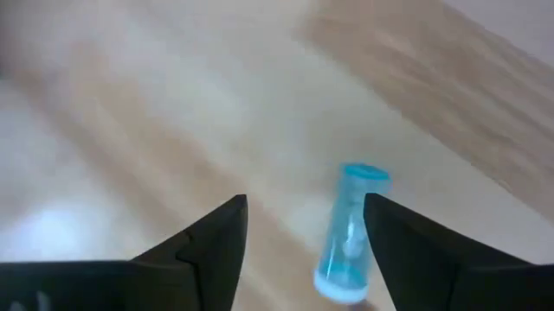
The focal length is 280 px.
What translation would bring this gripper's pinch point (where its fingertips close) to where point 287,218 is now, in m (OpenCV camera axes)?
(-0.006, 0.016, 0.051)

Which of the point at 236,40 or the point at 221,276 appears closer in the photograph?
the point at 221,276

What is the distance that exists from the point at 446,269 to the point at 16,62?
316 mm

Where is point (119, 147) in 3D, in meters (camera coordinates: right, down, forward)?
(-0.115, -0.008, 0.199)

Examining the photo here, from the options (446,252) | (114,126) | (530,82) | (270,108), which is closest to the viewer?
(446,252)

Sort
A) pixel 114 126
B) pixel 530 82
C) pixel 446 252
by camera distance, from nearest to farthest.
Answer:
pixel 446 252, pixel 530 82, pixel 114 126

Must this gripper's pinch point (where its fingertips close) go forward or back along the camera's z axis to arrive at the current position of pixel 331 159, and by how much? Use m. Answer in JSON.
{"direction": "forward", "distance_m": 0.037}

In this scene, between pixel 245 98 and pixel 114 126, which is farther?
pixel 114 126

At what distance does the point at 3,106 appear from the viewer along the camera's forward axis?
0.240 metres

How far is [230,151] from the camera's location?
167mm

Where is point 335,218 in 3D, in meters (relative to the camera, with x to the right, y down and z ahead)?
(0.030, 0.032, 0.149)

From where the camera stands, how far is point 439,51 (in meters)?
0.122

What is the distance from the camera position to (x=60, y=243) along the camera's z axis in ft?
0.794

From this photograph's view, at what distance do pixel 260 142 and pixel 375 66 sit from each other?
0.071 m

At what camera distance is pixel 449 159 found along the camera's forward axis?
0.416ft

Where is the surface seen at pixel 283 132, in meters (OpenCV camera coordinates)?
(0.002, -0.014, 0.154)

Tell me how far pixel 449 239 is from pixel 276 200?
10.4 cm

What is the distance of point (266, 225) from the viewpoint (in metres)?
0.166

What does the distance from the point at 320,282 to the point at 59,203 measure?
0.741ft

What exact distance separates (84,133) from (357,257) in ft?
0.691

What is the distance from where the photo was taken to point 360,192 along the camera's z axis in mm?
140

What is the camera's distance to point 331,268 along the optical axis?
0.148 metres

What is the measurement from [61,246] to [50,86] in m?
0.136

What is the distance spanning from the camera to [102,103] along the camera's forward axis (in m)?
0.199

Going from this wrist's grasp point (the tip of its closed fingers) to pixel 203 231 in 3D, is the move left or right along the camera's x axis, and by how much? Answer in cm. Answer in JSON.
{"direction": "left", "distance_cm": 3.0}

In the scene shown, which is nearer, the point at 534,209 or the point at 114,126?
the point at 534,209

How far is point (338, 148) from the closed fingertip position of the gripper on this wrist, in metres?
0.047
